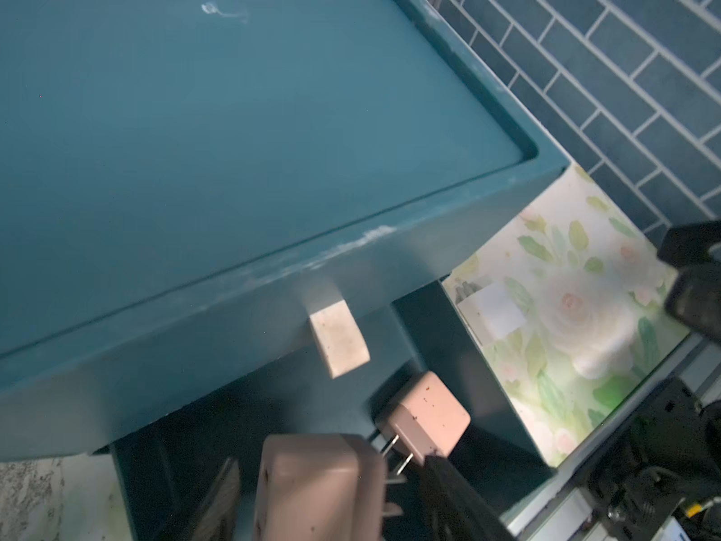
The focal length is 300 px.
Are the camera and the white tab handle at (339, 337) separated by more than 8cm?
Answer: Yes
How far is the white tab handle at (339, 337) located from the white plug at (499, 309)?
Answer: 27.7cm
camera to the spot at pixel (464, 81) distance pls
Answer: 12.4cm
does the spot at pixel (303, 309) exceed 22cm in distance from the camera
Answer: No
distance camera the white plug at (499, 309)
Answer: 33.6cm
How far from the spot at pixel (595, 280) is the spot at pixel (519, 262)?
Answer: 11.6cm
Is the spot at pixel (519, 262) in excess of 100cm from the lens?
Answer: No
Where along the depth axis is the spot at pixel (236, 67), counting from the camera?
Answer: 9.8cm
